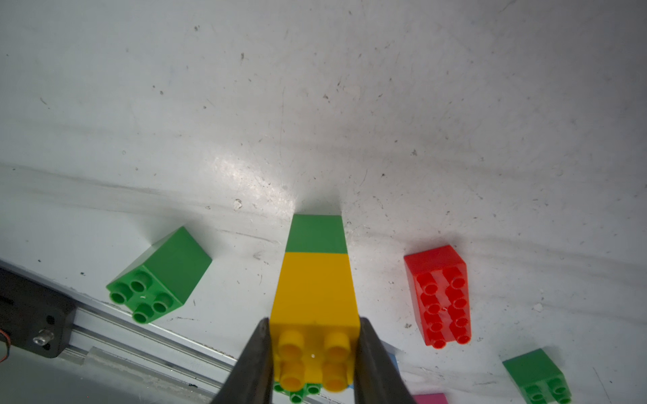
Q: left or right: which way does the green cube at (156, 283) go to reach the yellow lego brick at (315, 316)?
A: right
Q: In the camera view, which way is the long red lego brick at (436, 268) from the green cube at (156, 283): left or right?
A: right
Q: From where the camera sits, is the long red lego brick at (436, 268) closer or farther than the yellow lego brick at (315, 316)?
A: farther
